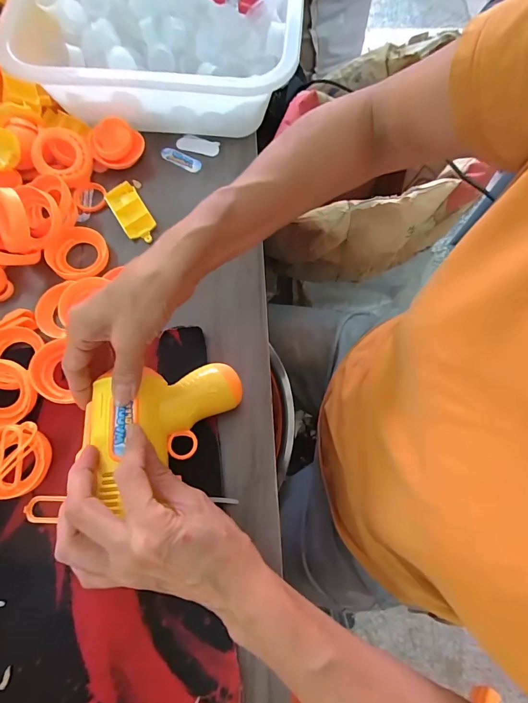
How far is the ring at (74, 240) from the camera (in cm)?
37.1
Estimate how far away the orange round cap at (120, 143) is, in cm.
40.1
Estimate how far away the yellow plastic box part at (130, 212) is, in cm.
38.7
